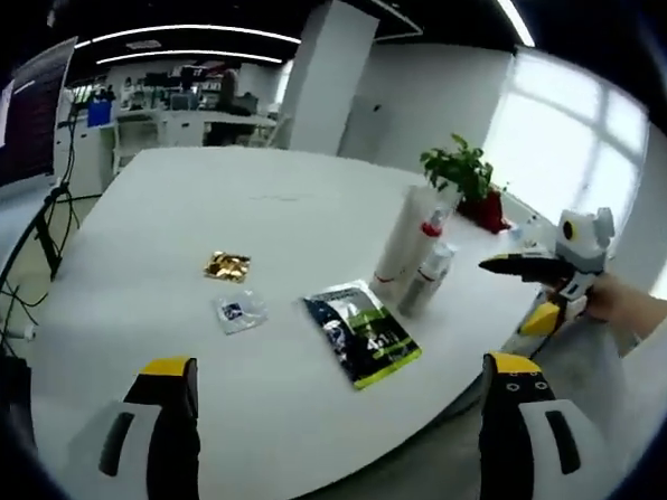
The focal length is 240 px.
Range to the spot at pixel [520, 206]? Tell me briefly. Approximately 178.9 cm.
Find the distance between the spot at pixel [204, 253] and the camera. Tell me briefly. Close to 35.5 cm.
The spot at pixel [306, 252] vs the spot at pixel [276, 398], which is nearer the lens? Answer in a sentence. It looks like the spot at pixel [276, 398] is nearer.
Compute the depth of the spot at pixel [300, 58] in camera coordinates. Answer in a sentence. It's roughly 233.6 cm from the lens.
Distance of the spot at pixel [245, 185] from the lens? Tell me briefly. Somewhere near 63.1 cm.
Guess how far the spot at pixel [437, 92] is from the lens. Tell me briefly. Depth: 230.8 cm.
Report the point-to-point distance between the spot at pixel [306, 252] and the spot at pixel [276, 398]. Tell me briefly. Somewhere around 27.4 cm.
